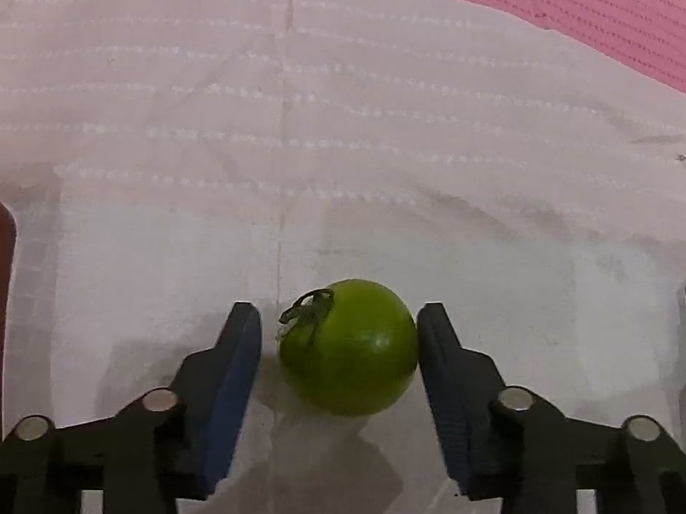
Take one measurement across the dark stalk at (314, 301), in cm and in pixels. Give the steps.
True size ≈ 1.1 cm
Endpoints: (298, 326), (324, 288)
Size in the image = √((324 - 298)² + (326 - 288)²) = 46 px
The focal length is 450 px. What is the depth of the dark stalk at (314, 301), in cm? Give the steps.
Distance from the camera = focal length · true size / size in the image = 450 · 1.1 / 46 = 10.8 cm
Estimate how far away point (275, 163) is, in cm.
15.5
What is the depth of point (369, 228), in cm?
15.0
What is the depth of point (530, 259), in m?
0.155
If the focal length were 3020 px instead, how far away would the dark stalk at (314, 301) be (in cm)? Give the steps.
Distance from the camera = focal length · true size / size in the image = 3020 · 1.1 / 46 = 72.2 cm
